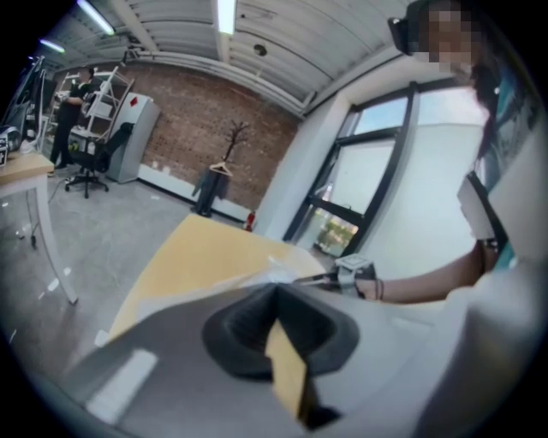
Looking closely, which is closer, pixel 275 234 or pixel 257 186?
pixel 275 234

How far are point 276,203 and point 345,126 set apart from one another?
1422 mm

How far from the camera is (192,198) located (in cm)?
227.5

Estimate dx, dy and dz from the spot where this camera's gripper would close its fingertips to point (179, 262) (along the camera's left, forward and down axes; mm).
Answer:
(222, 131, 44)

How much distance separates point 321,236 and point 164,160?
3009 millimetres

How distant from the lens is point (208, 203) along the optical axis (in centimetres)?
217.6

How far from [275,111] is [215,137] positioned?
1271mm

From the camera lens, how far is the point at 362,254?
796mm

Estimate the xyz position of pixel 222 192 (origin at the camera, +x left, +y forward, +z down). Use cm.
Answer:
(104.1, 239.7, -51.4)

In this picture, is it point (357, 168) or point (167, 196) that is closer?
point (357, 168)

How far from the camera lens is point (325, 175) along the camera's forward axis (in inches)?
59.62

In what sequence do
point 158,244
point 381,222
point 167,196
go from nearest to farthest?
point 381,222 → point 158,244 → point 167,196

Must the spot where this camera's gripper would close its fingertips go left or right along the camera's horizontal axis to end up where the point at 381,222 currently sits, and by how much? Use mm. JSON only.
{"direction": "right", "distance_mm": 742}

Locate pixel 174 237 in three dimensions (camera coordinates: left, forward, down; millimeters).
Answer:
(281, 303, 51)

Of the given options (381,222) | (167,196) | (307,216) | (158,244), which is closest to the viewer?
(381,222)

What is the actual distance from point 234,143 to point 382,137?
81.08 inches

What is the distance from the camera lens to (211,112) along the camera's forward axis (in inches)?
72.45

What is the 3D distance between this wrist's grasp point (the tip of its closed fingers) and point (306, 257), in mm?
558

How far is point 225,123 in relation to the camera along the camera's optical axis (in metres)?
1.988

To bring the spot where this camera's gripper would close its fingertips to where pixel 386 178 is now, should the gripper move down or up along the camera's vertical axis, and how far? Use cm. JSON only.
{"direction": "up", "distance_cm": 33.6}

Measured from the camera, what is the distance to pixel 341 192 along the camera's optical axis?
1.290 metres

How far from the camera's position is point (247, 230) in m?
2.150

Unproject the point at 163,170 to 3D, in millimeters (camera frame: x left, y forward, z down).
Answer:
(2162, 1954, -943)

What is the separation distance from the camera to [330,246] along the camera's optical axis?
3.915 ft

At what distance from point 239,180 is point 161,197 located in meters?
1.514

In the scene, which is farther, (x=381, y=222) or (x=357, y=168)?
(x=357, y=168)

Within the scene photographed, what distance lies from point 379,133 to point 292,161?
1216 mm
